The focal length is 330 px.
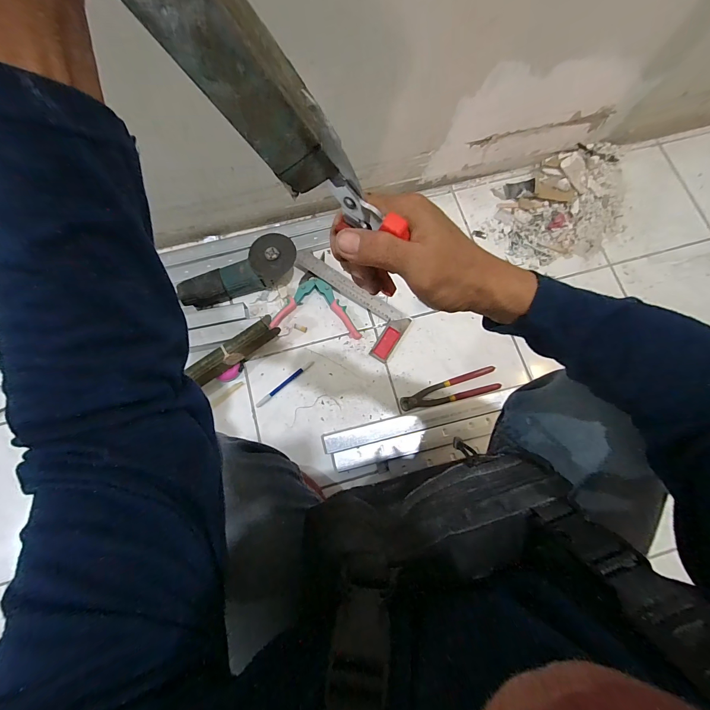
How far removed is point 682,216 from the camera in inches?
34.00

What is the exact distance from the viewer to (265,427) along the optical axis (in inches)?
27.48

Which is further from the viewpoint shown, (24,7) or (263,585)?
(263,585)

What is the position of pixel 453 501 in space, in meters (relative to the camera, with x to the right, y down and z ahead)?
(0.080, 0.119, 0.268)

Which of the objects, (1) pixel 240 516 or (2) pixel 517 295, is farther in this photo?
(1) pixel 240 516

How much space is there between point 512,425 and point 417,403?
33.3 cm

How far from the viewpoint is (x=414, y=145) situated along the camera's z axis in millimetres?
716

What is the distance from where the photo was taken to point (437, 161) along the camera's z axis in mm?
777

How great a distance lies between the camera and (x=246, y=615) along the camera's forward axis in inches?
9.62

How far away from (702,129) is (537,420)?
123.4 centimetres

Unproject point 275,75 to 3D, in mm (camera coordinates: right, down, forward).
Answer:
(-39, -137, 161)

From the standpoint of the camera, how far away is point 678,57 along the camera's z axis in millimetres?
680

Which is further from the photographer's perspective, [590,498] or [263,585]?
[590,498]

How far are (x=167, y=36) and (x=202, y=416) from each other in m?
0.226

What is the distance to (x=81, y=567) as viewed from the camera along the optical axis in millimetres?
158

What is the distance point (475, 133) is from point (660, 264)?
0.553 m

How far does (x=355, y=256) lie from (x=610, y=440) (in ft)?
0.962

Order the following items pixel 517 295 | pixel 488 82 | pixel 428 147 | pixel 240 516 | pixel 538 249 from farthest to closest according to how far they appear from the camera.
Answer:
pixel 538 249
pixel 428 147
pixel 488 82
pixel 240 516
pixel 517 295

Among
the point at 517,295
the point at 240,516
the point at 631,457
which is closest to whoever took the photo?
the point at 517,295

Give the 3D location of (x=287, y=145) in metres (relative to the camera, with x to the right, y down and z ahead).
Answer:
(-0.038, -0.118, 0.186)

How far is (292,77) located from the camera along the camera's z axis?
177 millimetres

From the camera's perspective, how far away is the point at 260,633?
0.245 metres

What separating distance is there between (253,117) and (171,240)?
73.2cm
